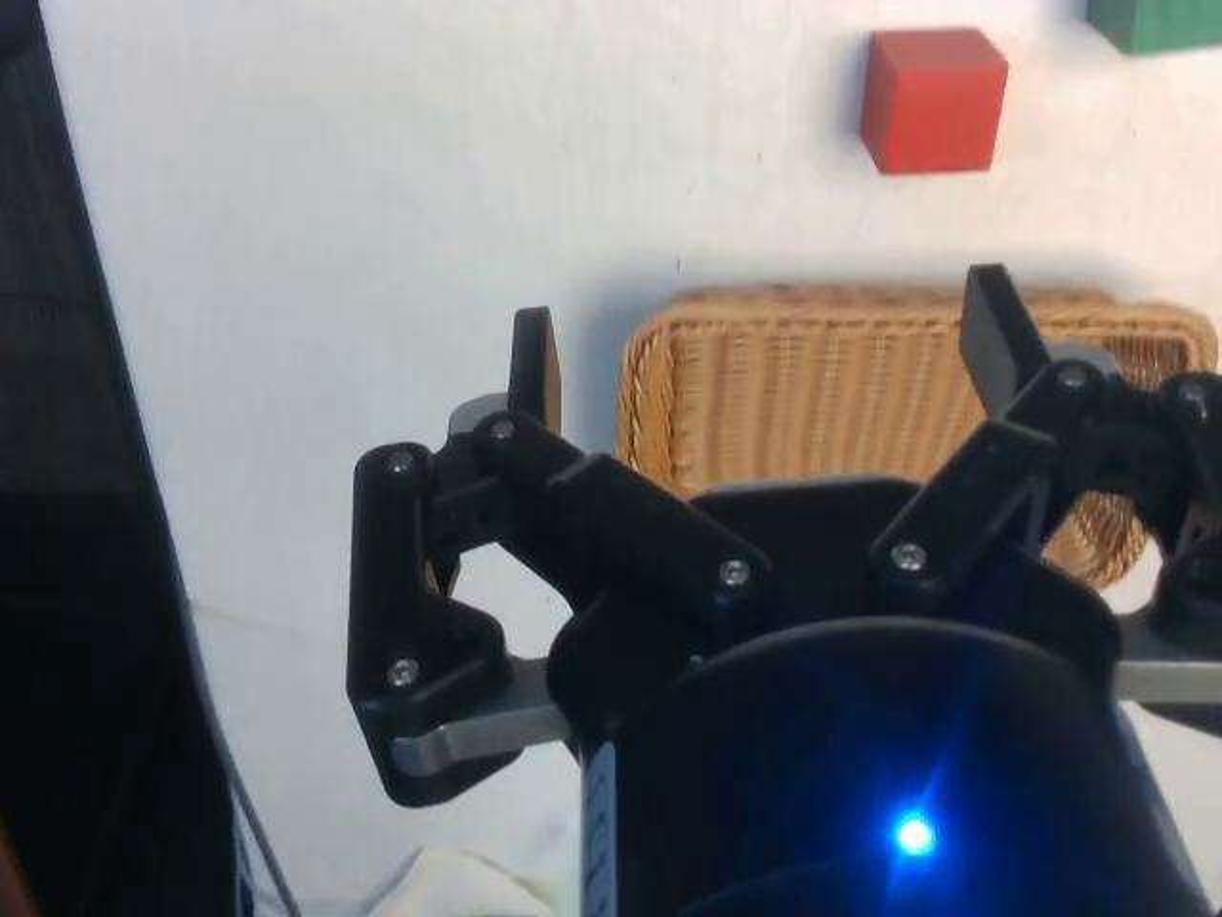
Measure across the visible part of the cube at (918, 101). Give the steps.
Real size ≈ 6.2 cm
Opposite edges: (865, 101), (1003, 101)
Size in the image = 1003 - 865 = 138 px
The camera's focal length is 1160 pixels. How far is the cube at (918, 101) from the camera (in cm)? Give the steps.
Depth = focal length · real size / size in the image = 1160 · 6.2 / 138 = 52.1 cm
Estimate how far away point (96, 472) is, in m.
1.627
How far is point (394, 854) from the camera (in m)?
0.914
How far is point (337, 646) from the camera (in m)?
0.770
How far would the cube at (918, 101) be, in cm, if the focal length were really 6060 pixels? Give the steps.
Depth = focal length · real size / size in the image = 6060 · 6.2 / 138 = 272.3 cm
